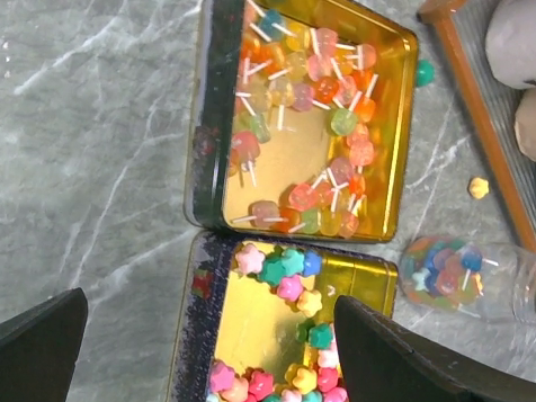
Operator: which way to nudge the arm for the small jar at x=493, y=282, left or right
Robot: I'm going with right.
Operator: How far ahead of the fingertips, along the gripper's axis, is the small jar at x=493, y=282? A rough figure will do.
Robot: Roughly 14 centimeters.
